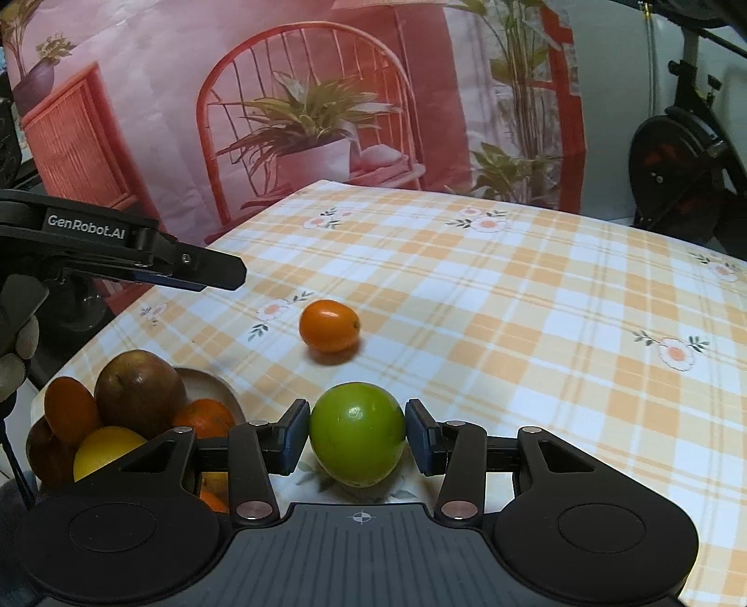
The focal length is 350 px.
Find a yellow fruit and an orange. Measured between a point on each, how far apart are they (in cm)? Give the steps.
Yellow fruit: pixel (107, 443), depth ≈ 13.8 cm
Orange: pixel (327, 325), depth ≈ 22.1 cm
Gap across the image ≈ 12.5 cm
Depth gap = 22.1 − 13.8 = 8.3 cm
Distance = √(gap across the image² + depth gap²) = √(12.5² + 8.3²) = 15.0 cm
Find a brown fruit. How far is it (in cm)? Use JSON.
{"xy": [138, 392], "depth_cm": 17.2}
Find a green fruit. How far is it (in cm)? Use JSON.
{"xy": [356, 427], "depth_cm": 12.5}
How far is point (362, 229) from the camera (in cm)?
37.9
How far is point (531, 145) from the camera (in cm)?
66.9
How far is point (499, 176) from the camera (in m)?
0.704
